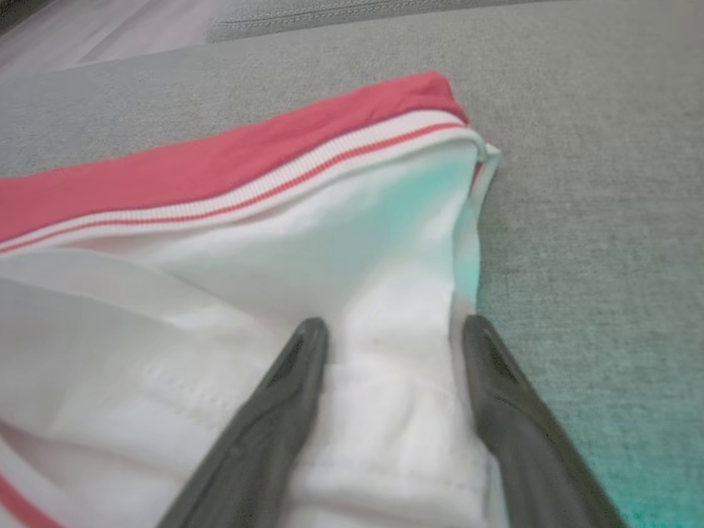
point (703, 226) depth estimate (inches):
4.0
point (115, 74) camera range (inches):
10.5
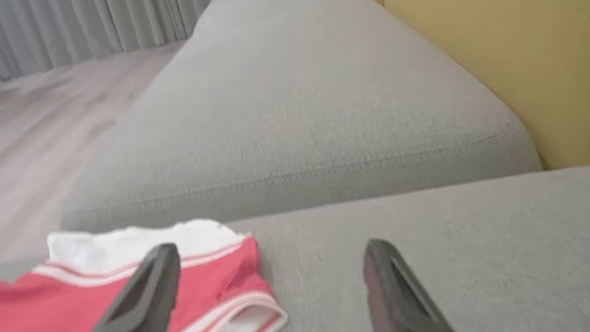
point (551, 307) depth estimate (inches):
8.6
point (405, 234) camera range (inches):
11.6
